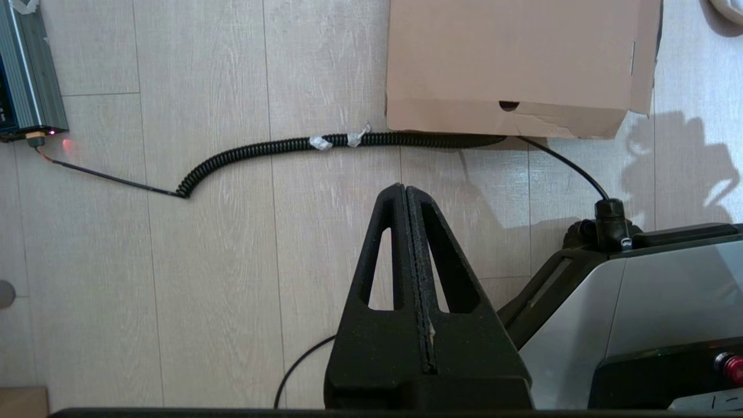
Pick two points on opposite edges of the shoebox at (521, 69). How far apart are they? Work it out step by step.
Actual size ≈ 35.1 cm
Edges: (387, 69), (654, 69)
Apparent size = 654 − 387 = 267 px
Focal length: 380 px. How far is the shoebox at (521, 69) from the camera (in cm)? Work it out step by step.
Depth = focal length × actual size / apparent size = 380 × 35.1 / 267 = 50.0 cm
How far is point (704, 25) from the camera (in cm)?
58.8
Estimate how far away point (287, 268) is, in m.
0.617
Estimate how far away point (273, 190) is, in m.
0.609
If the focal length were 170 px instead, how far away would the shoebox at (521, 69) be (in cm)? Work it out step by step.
Depth = focal length × actual size / apparent size = 170 × 35.1 / 267 = 22.3 cm
